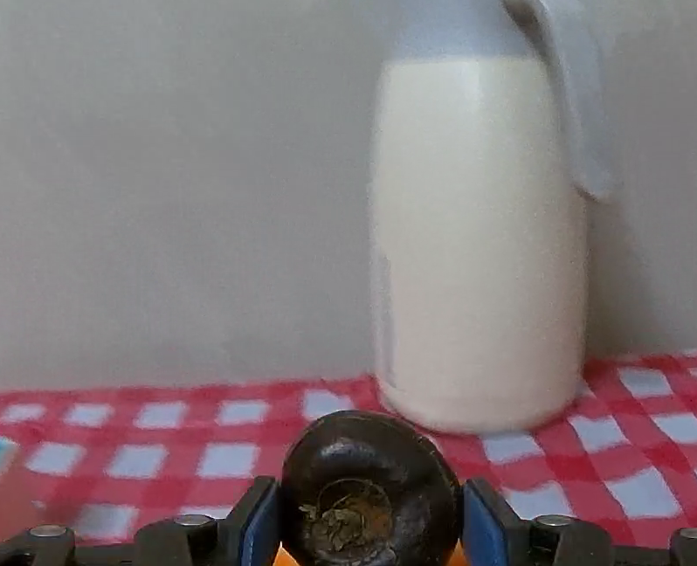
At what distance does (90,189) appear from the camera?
1.530ft

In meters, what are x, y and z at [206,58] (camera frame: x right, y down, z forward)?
(-0.101, -0.160, 0.440)

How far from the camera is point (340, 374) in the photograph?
496 millimetres

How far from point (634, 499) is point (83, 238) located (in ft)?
1.372

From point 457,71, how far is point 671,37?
0.743ft

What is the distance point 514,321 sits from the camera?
33.9 centimetres

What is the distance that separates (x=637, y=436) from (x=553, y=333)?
78 millimetres

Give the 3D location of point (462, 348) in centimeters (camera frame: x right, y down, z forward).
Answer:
(6.1, 3.5, 34.4)

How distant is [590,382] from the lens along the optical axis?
0.411 metres

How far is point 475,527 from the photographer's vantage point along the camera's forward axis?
124 millimetres

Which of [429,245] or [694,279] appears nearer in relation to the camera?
[429,245]

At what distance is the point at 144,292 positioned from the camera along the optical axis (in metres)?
0.485

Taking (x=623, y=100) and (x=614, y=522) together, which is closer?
(x=614, y=522)

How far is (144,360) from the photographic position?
500 mm

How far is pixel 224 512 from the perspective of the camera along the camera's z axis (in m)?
0.306

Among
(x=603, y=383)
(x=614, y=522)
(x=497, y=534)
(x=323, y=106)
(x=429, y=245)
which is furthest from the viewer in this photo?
(x=323, y=106)

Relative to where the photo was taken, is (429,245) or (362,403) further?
(362,403)

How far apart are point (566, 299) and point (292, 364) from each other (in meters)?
0.226

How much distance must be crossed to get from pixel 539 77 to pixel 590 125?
5.2 cm

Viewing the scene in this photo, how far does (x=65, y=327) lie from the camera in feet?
1.623

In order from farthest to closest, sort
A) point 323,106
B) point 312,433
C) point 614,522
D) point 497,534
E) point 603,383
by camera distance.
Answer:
point 323,106
point 603,383
point 614,522
point 312,433
point 497,534

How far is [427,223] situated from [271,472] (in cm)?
15.6

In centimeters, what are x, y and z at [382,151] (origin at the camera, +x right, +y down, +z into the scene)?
(1.8, -7.2, 35.1)
